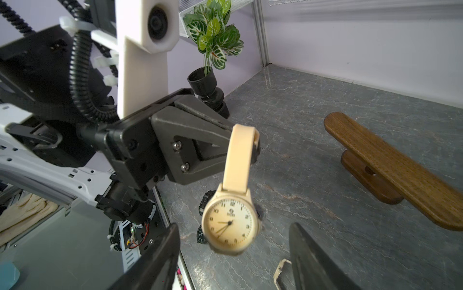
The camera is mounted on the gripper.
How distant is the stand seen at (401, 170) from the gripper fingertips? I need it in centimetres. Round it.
33

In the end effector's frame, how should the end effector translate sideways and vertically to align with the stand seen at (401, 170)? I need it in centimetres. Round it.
28 to the right, then 7 down

